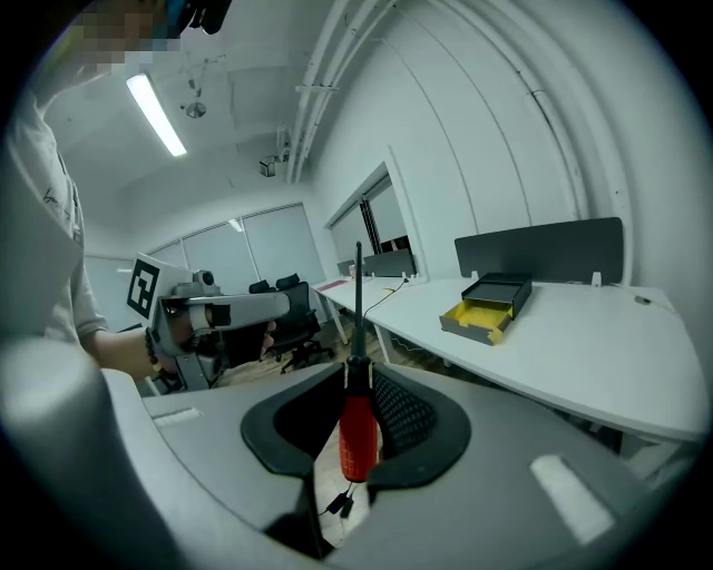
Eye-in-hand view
**Question:** Find the depth of the drawer seen at [481, 317]. In cm, please. Digits only.
**Answer:** 50

**Question:** Camera distance of the spot at pixel [287, 238]? In cm, please. Digits only.
**Answer:** 293

**Question:** What's the distance from my viewpoint to the spot at pixel [388, 227]? In cm, please. Digits only.
**Answer:** 184

**Question:** Quick check: how far is the spot at pixel [226, 227] from the drawer seen at [481, 317]? In cm, please. Digits only.
**Answer:** 354

**Question:** How far off is the spot at pixel [374, 276] from whoever took this picture? In cm, please. Digits only.
**Answer:** 193

**Question:** I'm trying to figure out if the spot at pixel [361, 430] or the spot at pixel [333, 351] is closer to the camera. Which?
**Answer:** spot at pixel [361, 430]

**Question:** farther from camera: the spot at pixel [412, 174] than the spot at pixel [226, 227]?
**Answer:** nope

